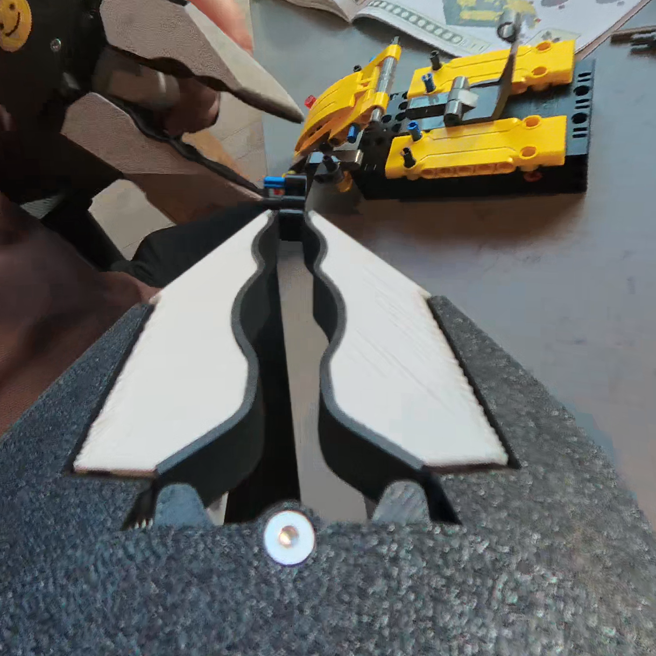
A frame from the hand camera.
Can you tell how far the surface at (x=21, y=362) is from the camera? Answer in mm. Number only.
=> 235
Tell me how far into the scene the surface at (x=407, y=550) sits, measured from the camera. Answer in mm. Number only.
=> 56
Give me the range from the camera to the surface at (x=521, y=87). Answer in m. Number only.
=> 0.190
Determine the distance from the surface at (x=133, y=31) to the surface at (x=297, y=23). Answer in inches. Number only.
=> 10.1
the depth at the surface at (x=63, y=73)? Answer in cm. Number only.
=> 16.6
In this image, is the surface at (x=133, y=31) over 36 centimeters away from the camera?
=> No.
